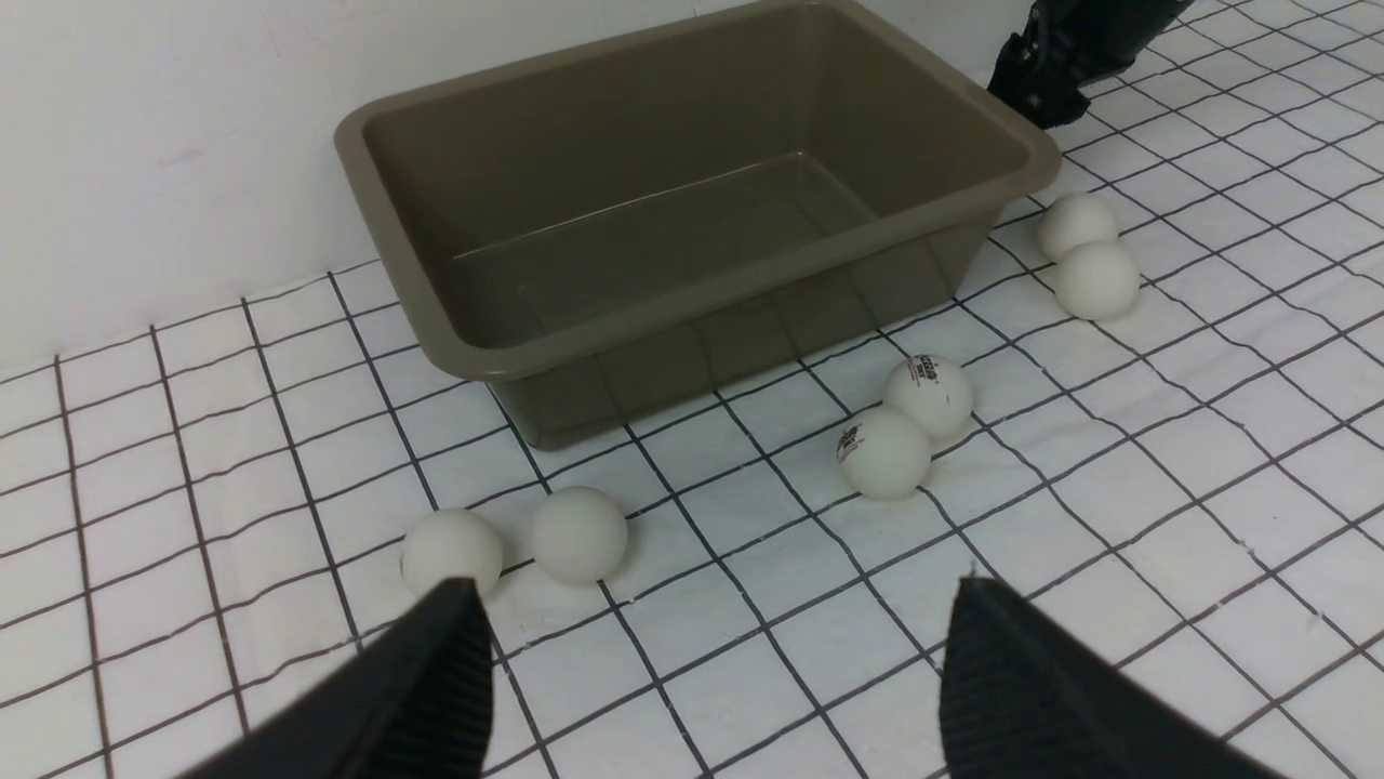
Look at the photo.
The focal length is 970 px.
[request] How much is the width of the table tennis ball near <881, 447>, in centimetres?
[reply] ~3.9 centimetres
